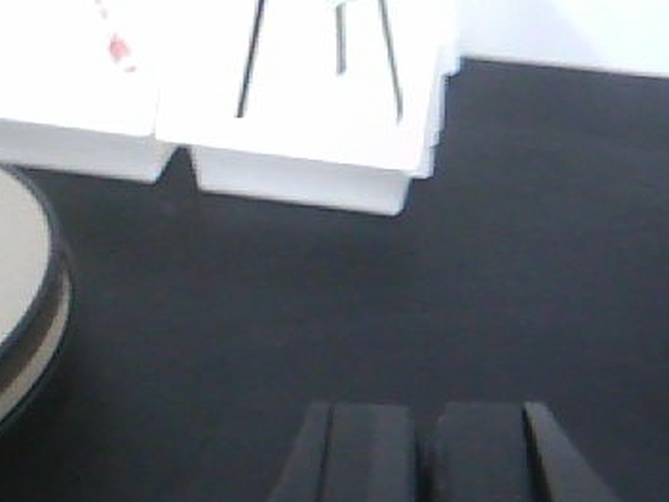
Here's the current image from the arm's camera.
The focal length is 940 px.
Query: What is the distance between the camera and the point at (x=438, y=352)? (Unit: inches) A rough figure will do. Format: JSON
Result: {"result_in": 20}
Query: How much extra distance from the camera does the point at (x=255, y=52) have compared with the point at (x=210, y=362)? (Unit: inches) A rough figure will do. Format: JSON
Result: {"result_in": 4}
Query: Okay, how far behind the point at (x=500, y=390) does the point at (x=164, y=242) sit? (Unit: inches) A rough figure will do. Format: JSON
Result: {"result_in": 4}
